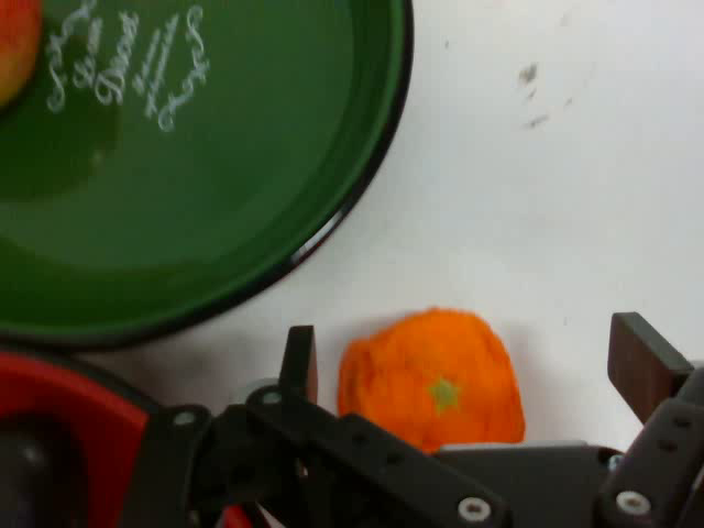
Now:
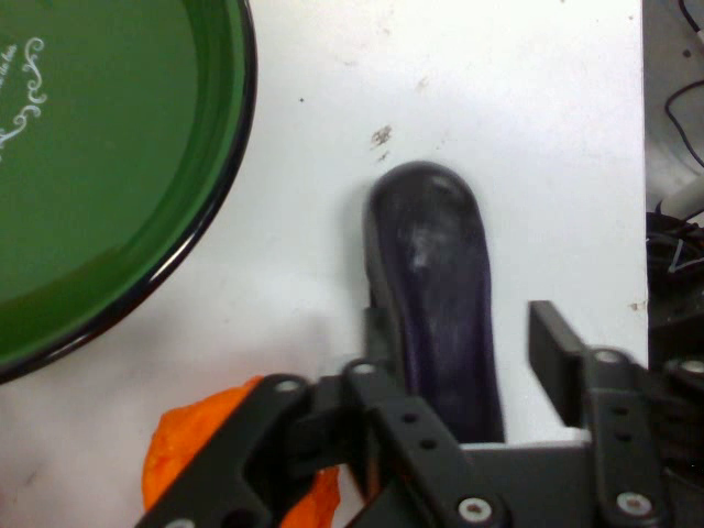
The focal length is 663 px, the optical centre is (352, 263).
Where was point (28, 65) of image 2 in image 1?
[190, 33]
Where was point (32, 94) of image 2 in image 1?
[196, 60]
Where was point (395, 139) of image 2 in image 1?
[542, 75]
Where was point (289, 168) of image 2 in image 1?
[440, 112]
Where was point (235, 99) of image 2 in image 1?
[394, 42]
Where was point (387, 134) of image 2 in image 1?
[534, 71]
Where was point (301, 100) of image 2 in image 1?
[447, 45]
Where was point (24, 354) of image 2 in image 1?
[223, 291]
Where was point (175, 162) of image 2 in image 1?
[334, 111]
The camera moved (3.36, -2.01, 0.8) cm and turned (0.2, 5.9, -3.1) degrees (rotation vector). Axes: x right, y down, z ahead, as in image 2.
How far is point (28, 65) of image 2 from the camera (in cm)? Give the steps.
Same point in image 1: (190, 33)
Lens distortion: small
Without the rotation = (190, 33) rotated by (-0.2, -5.9, 3.1) degrees = (129, 18)
Parallax in x = 129 − 28 = 101 px
Pixels from centre = 129 − 352 = -223 px
Depth = (focal length × move right − pixels from centre × move ahead) ÷ parallax = (663 × 3.36 − (-223) × 0.8) ÷ 101 = (2227.68 − (-178.4)) ÷ 101 = 2406.08 ÷ 101 = 23.8 cm
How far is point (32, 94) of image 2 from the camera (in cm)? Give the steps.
Same point in image 1: (196, 60)
Lens distortion: small
Without the rotation = (196, 60) rotated by (-0.2, -5.9, 3.1) degrees = (134, 46)
Parallax in x = 134 − 32 = 102 px
Pixels from centre = 134 − 352 = -218 px
Depth = (focal length × move right − pixels from centre × move ahead) ÷ parallax = (663 × 3.36 − (-218) × 0.8) ÷ 102 = (2227.68 − (-174.4)) ÷ 102 = 2402.08 ÷ 102 = 23.5 cm
